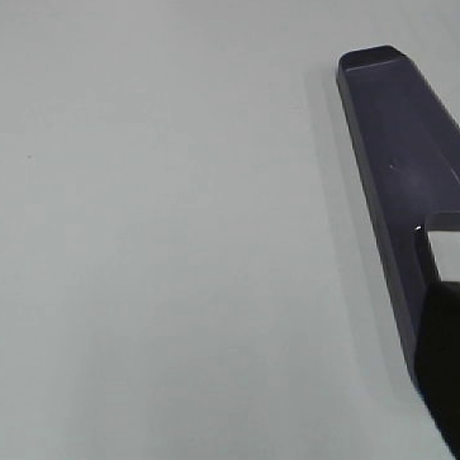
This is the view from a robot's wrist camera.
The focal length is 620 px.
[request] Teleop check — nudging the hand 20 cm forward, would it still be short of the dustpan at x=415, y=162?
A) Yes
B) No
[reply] A)
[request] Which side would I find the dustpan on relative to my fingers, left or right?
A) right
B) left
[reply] A)
